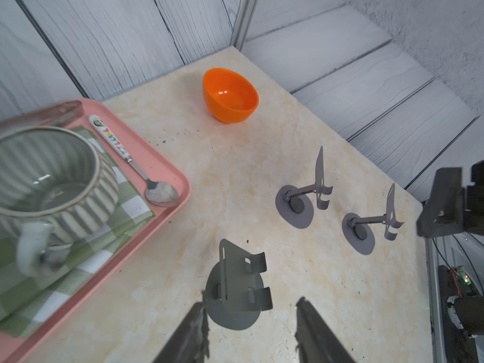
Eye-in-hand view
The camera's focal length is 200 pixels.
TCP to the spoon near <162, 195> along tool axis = 7 in
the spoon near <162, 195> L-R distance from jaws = left 5 in
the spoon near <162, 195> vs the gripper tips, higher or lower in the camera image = higher
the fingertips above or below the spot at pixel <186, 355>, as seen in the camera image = above
